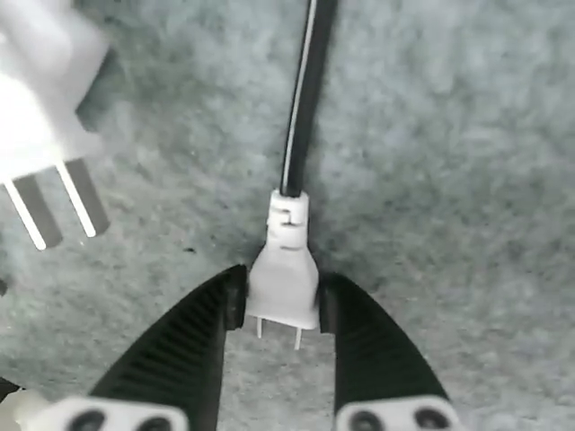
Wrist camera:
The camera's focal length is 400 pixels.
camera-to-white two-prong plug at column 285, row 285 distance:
107 millimeters
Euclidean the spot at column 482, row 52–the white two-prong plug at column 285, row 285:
70 millimeters
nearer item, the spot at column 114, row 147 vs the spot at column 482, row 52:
The spot at column 482, row 52
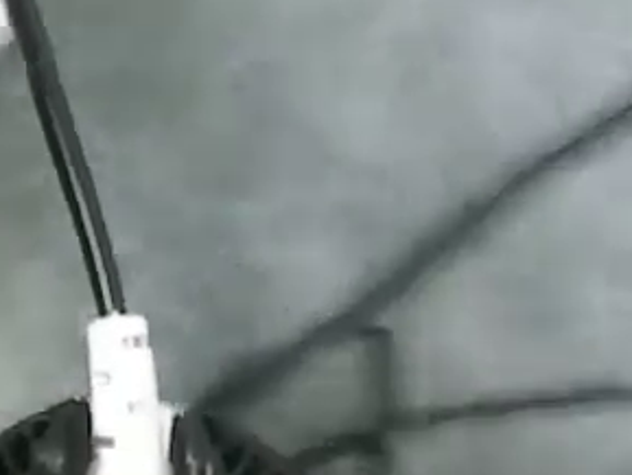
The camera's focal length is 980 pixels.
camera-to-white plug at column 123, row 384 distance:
125 millimeters
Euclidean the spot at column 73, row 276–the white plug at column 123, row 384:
44 millimeters
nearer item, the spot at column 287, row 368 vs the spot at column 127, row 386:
The spot at column 127, row 386
